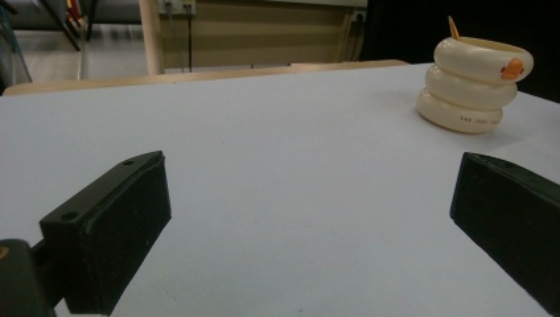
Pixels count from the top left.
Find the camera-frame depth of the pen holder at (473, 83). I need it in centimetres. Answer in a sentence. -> In this image, the depth of the pen holder at (473, 83) is roughly 32.7 cm.
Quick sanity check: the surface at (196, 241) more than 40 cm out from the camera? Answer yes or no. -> No.
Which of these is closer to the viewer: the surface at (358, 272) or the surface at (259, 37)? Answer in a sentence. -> From the camera's viewpoint, the closer of the surface at (358, 272) and the surface at (259, 37) is the surface at (358, 272).
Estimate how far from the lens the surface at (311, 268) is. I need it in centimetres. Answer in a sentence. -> In this image, the depth of the surface at (311, 268) is roughly 17.4 cm.
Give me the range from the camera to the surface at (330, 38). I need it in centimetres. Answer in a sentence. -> The surface at (330, 38) sits 187.0 cm from the camera.
